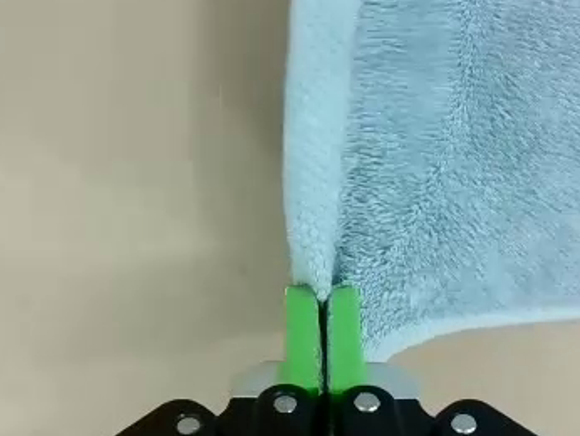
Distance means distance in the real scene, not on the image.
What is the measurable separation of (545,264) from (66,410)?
0.172 meters

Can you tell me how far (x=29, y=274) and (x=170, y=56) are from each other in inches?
3.23

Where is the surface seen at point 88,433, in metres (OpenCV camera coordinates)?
(-0.075, 0.081, 0.209)

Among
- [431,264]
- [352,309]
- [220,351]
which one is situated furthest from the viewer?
[220,351]

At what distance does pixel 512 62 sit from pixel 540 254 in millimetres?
62

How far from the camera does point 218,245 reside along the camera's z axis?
174 millimetres

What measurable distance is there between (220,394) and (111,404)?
0.130 ft

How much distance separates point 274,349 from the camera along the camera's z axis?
192mm

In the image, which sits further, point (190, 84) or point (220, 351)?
point (220, 351)

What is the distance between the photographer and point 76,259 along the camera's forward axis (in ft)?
0.571

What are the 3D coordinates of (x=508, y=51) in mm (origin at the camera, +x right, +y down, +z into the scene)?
(58, -43, 149)

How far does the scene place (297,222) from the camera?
0.468 ft

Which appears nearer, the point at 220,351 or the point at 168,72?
the point at 168,72

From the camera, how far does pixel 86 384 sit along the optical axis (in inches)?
7.77

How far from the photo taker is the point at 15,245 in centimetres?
17.1

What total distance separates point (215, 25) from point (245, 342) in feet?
0.326

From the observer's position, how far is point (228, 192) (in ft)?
0.546

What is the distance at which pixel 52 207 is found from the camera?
166mm

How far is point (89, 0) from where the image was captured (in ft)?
0.458

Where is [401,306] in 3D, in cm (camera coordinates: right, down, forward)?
(3.1, 2.5, 16.8)

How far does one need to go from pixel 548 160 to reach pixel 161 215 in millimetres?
112

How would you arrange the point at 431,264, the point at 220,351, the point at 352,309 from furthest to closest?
the point at 220,351 > the point at 431,264 > the point at 352,309

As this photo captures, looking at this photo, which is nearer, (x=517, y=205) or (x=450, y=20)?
(x=450, y=20)
